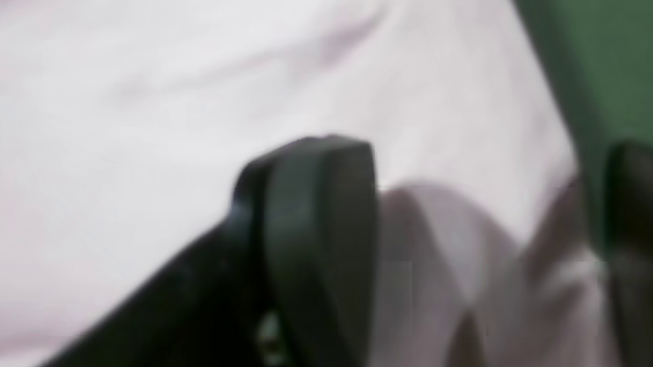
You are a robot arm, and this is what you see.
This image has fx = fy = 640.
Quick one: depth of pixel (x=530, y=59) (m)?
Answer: Maybe 0.127 meters.
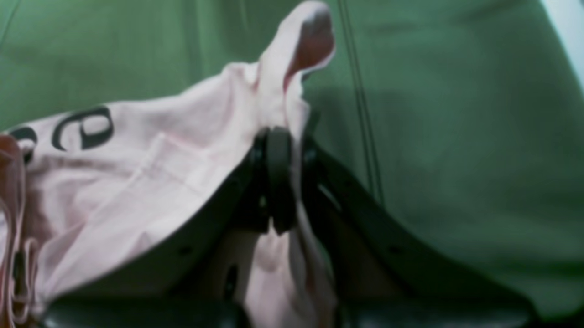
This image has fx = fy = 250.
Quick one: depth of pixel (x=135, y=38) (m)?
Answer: Maybe 0.232 meters.
